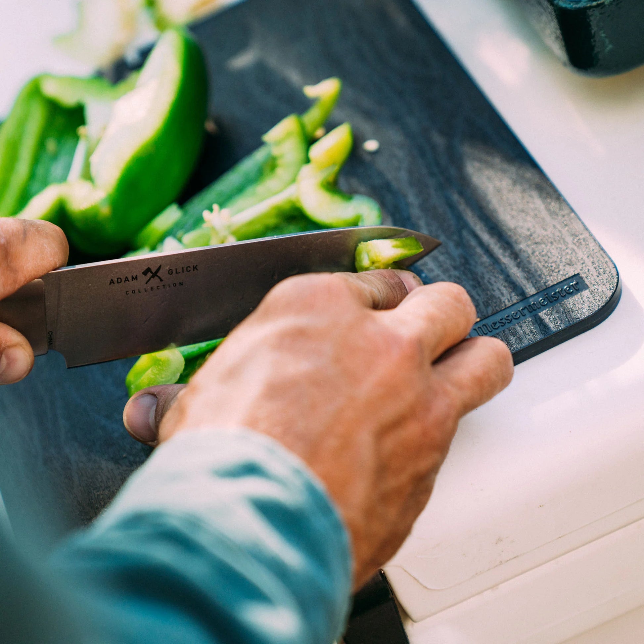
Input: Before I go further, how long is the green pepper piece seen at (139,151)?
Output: 0.115 m.
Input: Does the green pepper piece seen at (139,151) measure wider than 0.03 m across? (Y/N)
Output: Y.
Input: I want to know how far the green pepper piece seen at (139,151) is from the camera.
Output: 0.472 m.
